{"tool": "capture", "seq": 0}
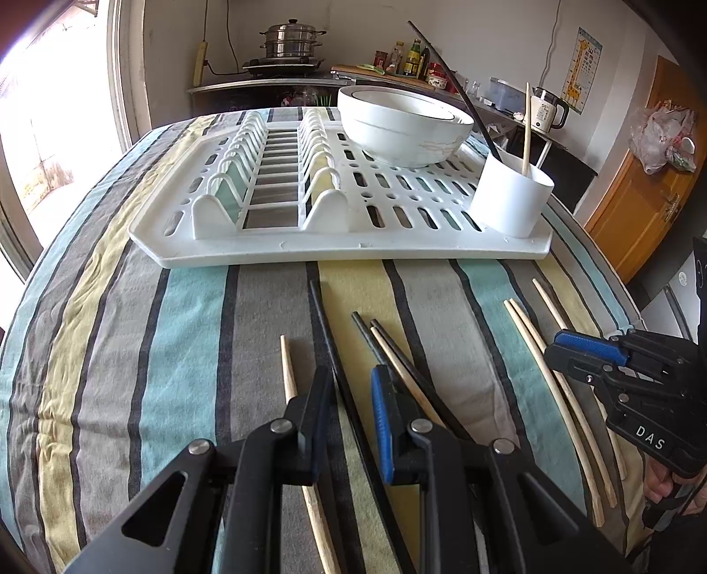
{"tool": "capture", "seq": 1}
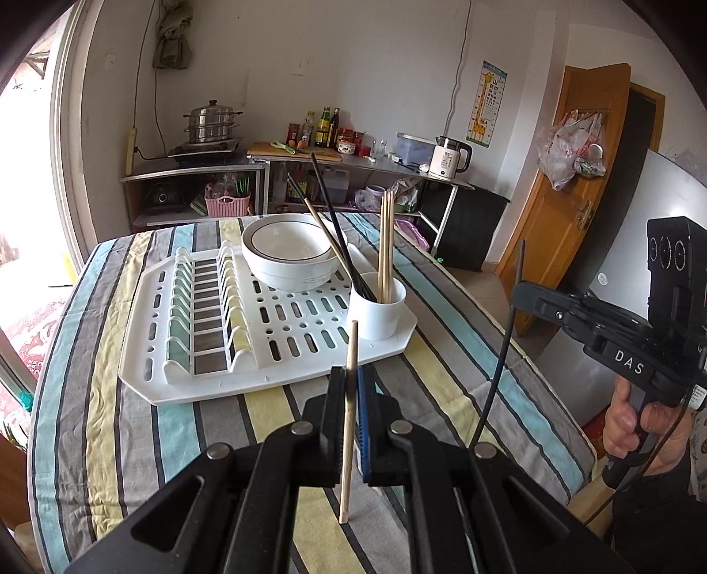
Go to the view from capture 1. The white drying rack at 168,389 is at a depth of 9 inches.
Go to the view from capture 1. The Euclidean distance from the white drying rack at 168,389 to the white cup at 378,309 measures 10 inches.
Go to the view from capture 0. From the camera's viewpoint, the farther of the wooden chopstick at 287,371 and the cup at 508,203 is the cup.
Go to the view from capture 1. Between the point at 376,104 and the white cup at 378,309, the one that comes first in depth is the white cup at 378,309.
